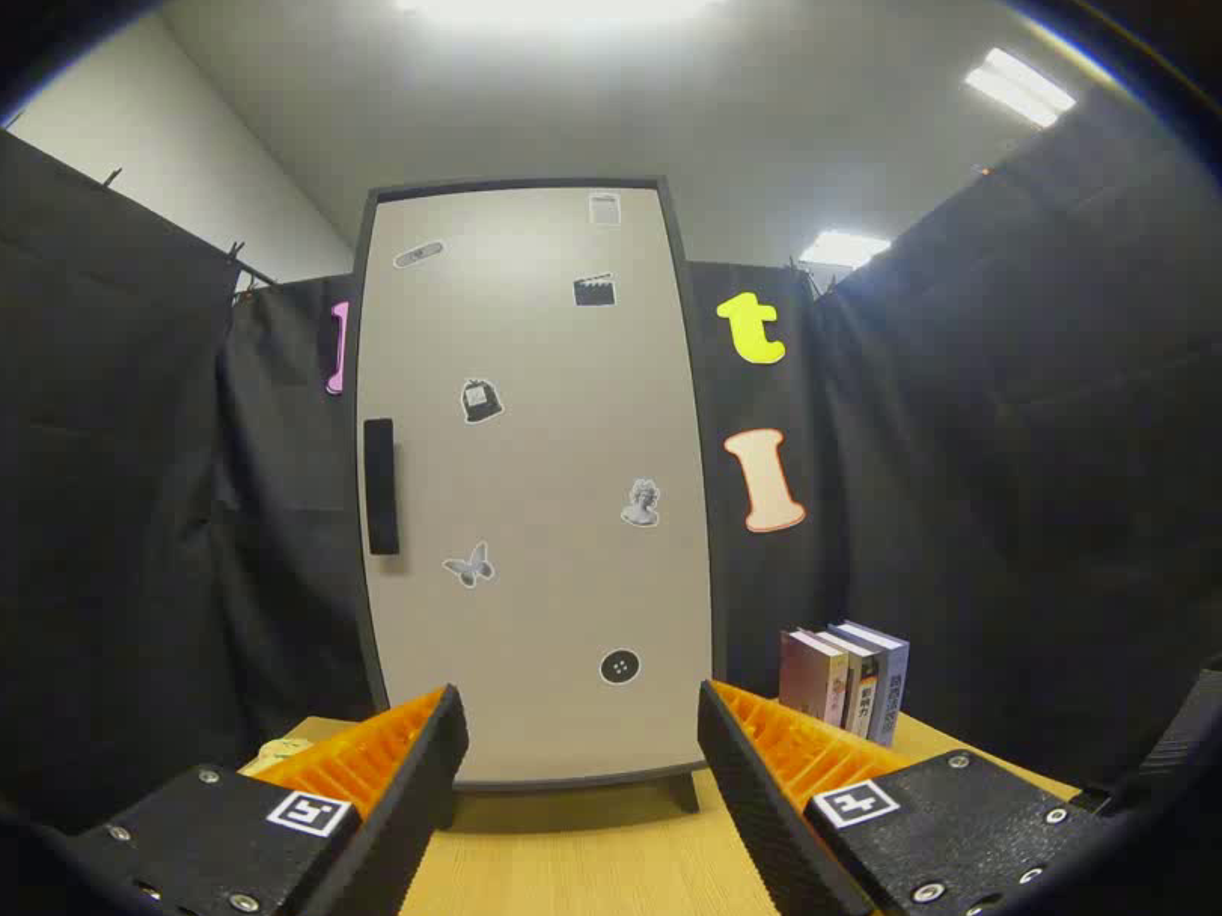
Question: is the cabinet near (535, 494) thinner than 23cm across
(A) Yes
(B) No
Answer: (B) No

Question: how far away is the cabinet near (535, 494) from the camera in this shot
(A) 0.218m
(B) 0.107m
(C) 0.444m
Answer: (C) 0.444m

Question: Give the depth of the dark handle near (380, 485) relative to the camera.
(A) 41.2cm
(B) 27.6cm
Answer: (A) 41.2cm

